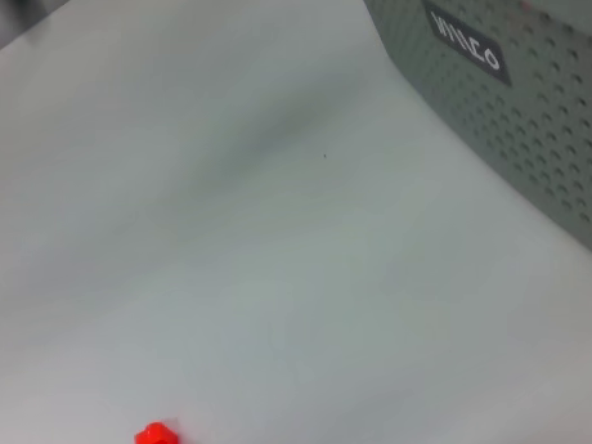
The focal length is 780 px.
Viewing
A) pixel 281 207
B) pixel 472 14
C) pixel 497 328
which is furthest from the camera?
pixel 281 207

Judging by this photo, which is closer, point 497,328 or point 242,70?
point 497,328

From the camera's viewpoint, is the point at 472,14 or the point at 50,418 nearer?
the point at 472,14

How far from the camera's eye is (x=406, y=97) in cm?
45.6

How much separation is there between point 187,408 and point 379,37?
0.260m

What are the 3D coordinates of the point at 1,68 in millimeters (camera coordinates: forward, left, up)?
(697, 263, 137)

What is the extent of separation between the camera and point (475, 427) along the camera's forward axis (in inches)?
12.72

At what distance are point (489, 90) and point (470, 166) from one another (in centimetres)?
9.0

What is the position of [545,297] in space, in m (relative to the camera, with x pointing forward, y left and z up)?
(0.345, -0.108, -0.033)

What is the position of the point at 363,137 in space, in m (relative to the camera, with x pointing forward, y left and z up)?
(0.452, -0.039, 0.049)

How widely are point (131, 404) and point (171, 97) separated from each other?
240 millimetres

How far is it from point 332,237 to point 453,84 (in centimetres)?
10.6

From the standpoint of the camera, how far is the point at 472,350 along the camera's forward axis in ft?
1.129

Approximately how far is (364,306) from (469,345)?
5.7cm

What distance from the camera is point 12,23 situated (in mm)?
741

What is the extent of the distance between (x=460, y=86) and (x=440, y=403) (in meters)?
0.139

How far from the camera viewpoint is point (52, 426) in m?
0.422

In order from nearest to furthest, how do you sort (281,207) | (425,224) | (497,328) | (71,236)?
(497,328)
(425,224)
(281,207)
(71,236)

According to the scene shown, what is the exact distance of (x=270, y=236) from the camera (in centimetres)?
43.7

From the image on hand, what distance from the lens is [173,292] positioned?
0.443 m

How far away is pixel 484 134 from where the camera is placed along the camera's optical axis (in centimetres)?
35.7

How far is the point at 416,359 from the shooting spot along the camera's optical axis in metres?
0.353

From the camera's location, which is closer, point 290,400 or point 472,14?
point 472,14
